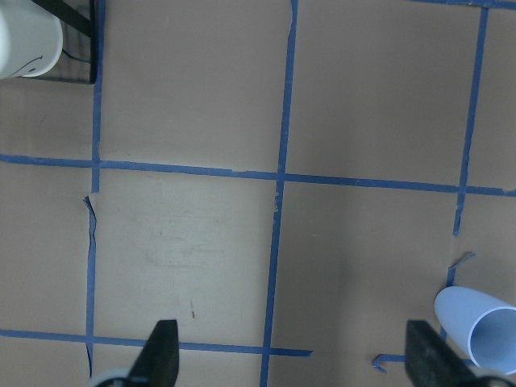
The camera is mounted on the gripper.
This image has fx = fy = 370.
Compared with the fingertips, the cup seen at 31,31 sits off to the side by twenty-three centimetres left.
Looking down the gripper's axis, the fingertips are behind the cup seen at 31,31 by twenty-two centimetres.
